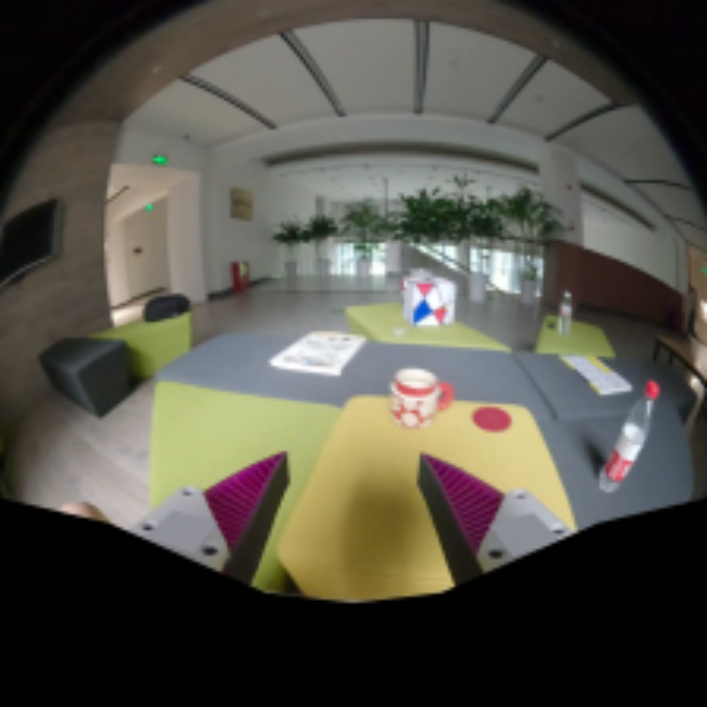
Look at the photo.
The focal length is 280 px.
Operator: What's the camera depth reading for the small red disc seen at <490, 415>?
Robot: 0.531 m
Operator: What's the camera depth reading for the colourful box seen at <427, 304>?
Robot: 1.246 m
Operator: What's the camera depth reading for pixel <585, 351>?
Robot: 0.961 m
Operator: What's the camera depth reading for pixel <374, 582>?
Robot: 0.255 m
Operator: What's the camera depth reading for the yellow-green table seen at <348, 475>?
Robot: 0.422 m
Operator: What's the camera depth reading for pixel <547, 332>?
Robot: 1.231 m
